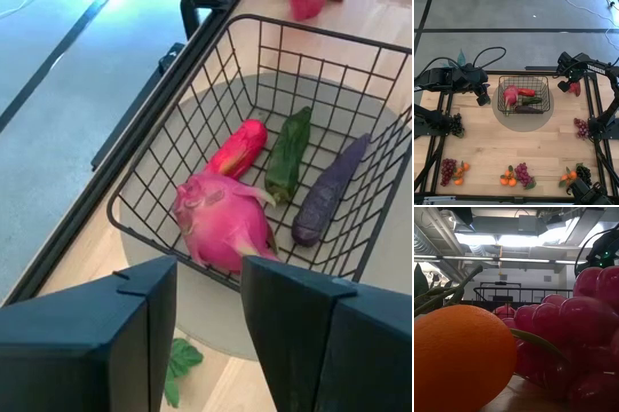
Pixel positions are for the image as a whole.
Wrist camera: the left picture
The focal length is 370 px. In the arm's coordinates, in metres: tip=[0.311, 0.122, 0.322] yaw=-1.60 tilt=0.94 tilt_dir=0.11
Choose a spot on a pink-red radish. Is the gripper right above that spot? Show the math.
Pink-red radish: at (225, 217)
Where the gripper would land: (247, 399)
Error right in the image ~ -0.002 m
Error up in the image ~ 0.144 m
Image right, in the arm's axes = (cos(yaw), sin(yaw)) = (cos(-1.60), sin(-1.60)) = (-0.029, -1.000)
Image up, in the arm's axes = (-sin(yaw), cos(yaw)) = (1.000, -0.029)
Move = error right * image right + error up * image up = -0.002 * (-0.029, -1.000) + 0.144 * (1.000, -0.029) = (0.144, -0.002) m
Target = tip + move = (0.311, 0.122) + (0.144, -0.002) = (0.455, 0.120) m
Distance to move = sqrt(0.144**2 + (-0.002)**2) = 0.144 m
Lined up (within 0.02 m)? 0.144 >= 0.02, so no
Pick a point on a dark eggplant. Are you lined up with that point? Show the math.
Dark eggplant: at (329, 190)
Where the gripper would land: (247, 399)
Error right in the image ~ 0.110 m
Error up in the image ~ 0.196 m
Image right, in the arm's axes = (cos(yaw), sin(yaw)) = (cos(-1.60), sin(-1.60)) = (-0.029, -1.000)
Image up, in the arm's axes = (-sin(yaw), cos(yaw)) = (1.000, -0.029)
Move = error right * image right + error up * image up = 0.110 * (-0.029, -1.000) + 0.196 * (1.000, -0.029) = (0.193, -0.116) m
Target = tip + move = (0.311, 0.122) + (0.193, -0.116) = (0.504, 0.006) m
Distance to move = sqrt(0.193**2 + (-0.116)**2) = 0.225 m
Lined up (within 0.02 m)? 0.225 >= 0.02, so no
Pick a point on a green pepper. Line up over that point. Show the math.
Green pepper: at (289, 155)
Where the gripper would land: (247, 399)
Error right in the image ~ 0.076 m
Error up in the image ~ 0.247 m
Image right, in the arm's axes = (cos(yaw), sin(yaw)) = (cos(-1.60), sin(-1.60)) = (-0.029, -1.000)
Image up, in the arm's axes = (-sin(yaw), cos(yaw)) = (1.000, -0.029)
Move = error right * image right + error up * image up = 0.076 * (-0.029, -1.000) + 0.247 * (1.000, -0.029) = (0.245, -0.083) m
Target = tip + move = (0.311, 0.122) + (0.245, -0.083) = (0.556, 0.039) m
Distance to move = sqrt(0.245**2 + (-0.083)**2) = 0.259 m
Lined up before moving (within 0.02 m)? 0.259 >= 0.02, so no
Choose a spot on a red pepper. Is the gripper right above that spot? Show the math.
Red pepper: at (239, 147)
Where the gripper would land: (247, 399)
Error right in the image ~ 0.020 m, ignoring height (the point only appears left of the landing spot because of the viewpoint)
Error up in the image ~ 0.267 m
Image right, in the arm's axes = (cos(yaw), sin(yaw)) = (cos(-1.60), sin(-1.60)) = (-0.029, -1.000)
Image up, in the arm's axes = (-sin(yaw), cos(yaw)) = (1.000, -0.029)
Move = error right * image right + error up * image up = 0.020 * (-0.029, -1.000) + 0.267 * (1.000, -0.029) = (0.266, -0.028) m
Target = tip + move = (0.311, 0.122) + (0.266, -0.028) = (0.577, 0.094) m
Distance to move = sqrt(0.266**2 + (-0.028)**2) = 0.267 m
Lined up (within 0.02 m)? 0.267 >= 0.02, so no
